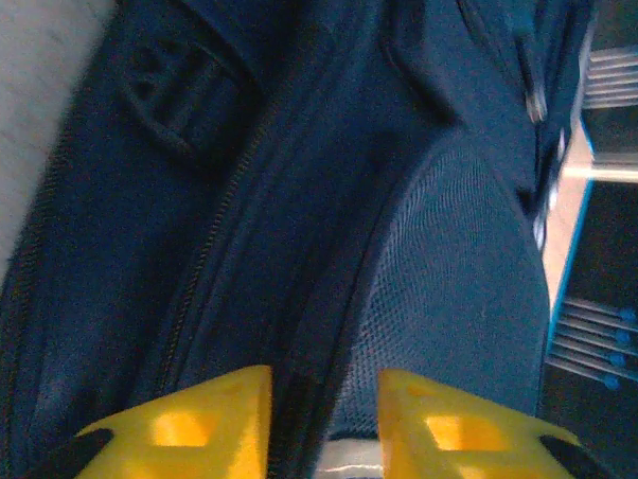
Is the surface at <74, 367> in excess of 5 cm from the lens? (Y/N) Y.
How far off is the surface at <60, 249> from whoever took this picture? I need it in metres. 0.134 m.
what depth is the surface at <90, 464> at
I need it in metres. 0.056 m.
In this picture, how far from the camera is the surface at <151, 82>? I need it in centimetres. 14.8 cm.
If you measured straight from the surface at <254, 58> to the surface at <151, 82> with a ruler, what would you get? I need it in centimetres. 4.0 cm.
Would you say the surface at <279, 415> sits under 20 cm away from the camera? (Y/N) Y.
